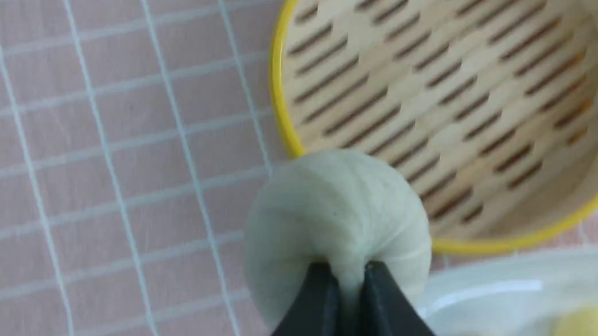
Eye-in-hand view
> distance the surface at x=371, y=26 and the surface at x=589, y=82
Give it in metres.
0.137 m
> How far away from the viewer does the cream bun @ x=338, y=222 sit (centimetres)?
The camera is 10.8 cm from the cream bun @ x=338, y=222.
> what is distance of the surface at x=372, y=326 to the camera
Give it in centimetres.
Approximately 8.9 cm.
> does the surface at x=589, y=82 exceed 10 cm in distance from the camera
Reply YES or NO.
YES.
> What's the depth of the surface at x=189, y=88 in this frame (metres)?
0.336 m from the camera.
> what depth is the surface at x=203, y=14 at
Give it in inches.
Approximately 13.4 in.
